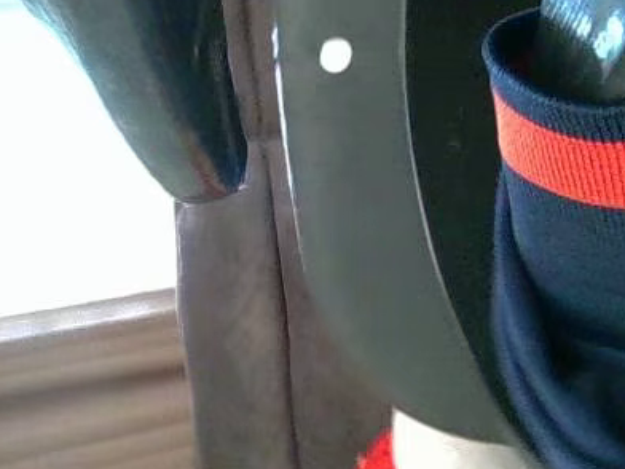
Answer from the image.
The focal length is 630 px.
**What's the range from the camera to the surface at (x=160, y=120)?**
Looks like 69 mm.

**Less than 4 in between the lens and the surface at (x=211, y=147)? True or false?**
true

